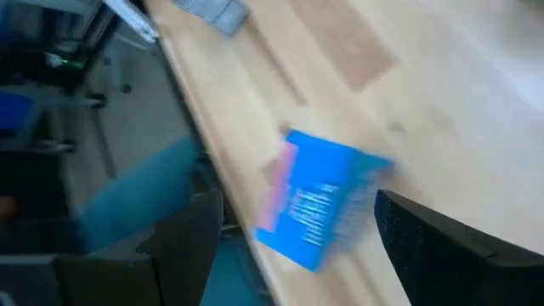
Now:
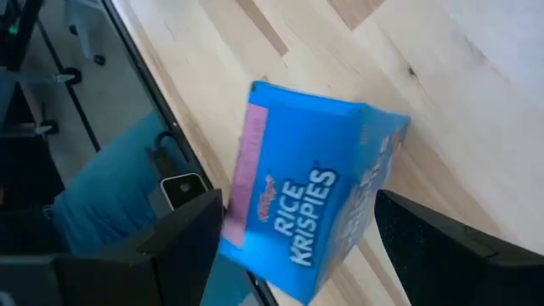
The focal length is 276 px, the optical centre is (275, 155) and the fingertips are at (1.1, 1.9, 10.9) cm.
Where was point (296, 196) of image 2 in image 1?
[313, 199]
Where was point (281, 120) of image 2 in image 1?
[307, 153]
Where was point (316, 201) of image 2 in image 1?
[326, 203]
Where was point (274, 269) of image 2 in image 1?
[296, 248]
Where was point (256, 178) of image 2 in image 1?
[287, 187]
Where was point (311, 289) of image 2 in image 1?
[318, 262]
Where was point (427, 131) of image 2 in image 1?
[407, 171]
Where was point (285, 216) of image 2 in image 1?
[306, 212]
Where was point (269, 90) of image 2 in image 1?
[301, 136]
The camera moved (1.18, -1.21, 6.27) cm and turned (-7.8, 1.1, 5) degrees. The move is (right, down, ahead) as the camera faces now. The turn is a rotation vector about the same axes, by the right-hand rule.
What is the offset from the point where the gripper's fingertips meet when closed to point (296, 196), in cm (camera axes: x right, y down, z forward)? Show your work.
Same point in image 1: (313, 199)
Lens distortion: small
Corrected for the turn = (313, 199) rotated by (7.8, -1.1, -5) degrees = (309, 158)
Disparity in y = 158 - 196 = -38 px
Pixels from centre = 158 - 155 = 3 px
Depth = (focal length × move down - pixels from centre × move ahead) / disparity = (276 × (-1.21) - 3 × 6.27) / (-38) = (-333.96 - 18.81) / (-38) = -352.77 / (-38) = 9.3 cm
Right of the camera = (x - centre x) × depth / focal length = (296 - 275) × 9.3 / 276 = 0.7 cm
Down from the camera = (y - centre y) × depth / focal length = (196 - 155) × 9.3 / 276 = 1.4 cm
Offset = (right, down, depth) - fingertips = (0.7, 1.4, 9.3) - (1.1, 1.9, 10.9) = (-0.4, -0.5, -1.6) cm
If I closed now, would that point be between the fingertips? yes
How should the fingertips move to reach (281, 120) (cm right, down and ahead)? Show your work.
Same point in image 1: (307, 153)
Lens distortion: small
Corrected for the turn = (307, 153) rotated by (7.8, -1.1, -5) degrees = (300, 113)
Disparity in x = 300 - 281 = 19 px
Pixels from centre = 300 - 275 = 25 px
Depth = (focal length × move right - pixels from centre × move ahead) / disparity = (276 × 1.18 - 25 × 6.27) / 19 = (325.68 - 156.75) / 19 = 168.93 / 19 = 8.9 cm
Right of the camera = (x - centre x) × depth / focal length = (281 - 275) × 8.9 / 276 = 0.2 cm
Down from the camera = (y - centre y) × depth / focal length = (120 - 155) × 8.9 / 276 = -1.1 cm
Offset = (right, down, depth) - fingertips = (0.2, -1.1, 8.9) - (1.1, 1.9, 10.9) = (-0.9, -3.0, -2.0) cm
If I closed now, would that point be between the fingertips? no
